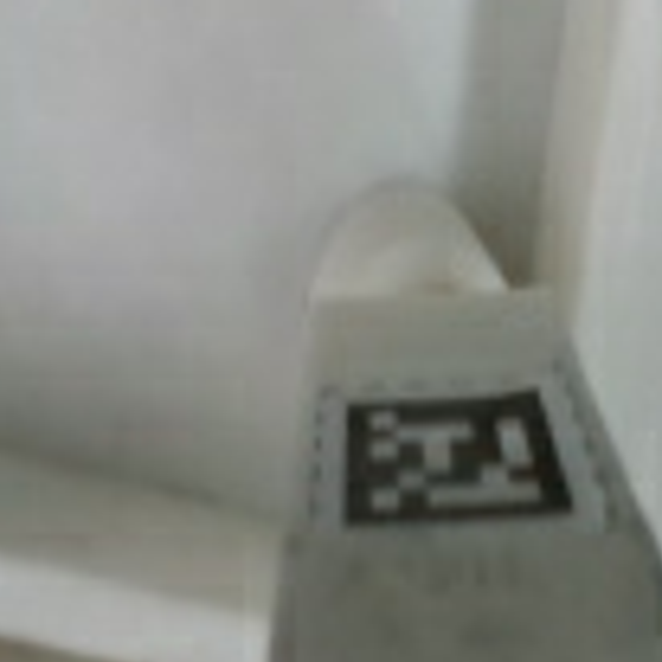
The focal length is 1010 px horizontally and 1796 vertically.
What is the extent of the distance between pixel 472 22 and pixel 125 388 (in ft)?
0.209

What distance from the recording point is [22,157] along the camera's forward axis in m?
0.158

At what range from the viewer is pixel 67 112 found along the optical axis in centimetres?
15.8

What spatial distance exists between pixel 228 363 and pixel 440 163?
39 mm

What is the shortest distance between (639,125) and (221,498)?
75 mm

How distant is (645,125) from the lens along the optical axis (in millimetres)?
137

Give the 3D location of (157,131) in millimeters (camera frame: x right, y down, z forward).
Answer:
(-26, -17, 159)

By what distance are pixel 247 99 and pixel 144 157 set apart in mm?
16

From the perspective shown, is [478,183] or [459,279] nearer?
[459,279]

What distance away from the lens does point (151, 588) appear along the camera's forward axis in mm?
145

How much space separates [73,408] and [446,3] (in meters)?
0.069

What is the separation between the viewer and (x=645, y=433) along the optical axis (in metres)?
0.144

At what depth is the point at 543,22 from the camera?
0.160 meters

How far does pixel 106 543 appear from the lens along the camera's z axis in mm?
151

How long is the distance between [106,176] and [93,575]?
0.118ft

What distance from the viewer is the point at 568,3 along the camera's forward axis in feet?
0.520

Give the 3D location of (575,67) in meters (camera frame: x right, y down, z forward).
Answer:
(0.037, -0.022, 0.151)

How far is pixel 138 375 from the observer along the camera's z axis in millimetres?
164

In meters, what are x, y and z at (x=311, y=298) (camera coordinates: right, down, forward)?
(-0.003, -0.003, 0.161)

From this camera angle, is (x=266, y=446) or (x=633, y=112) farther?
(x=266, y=446)
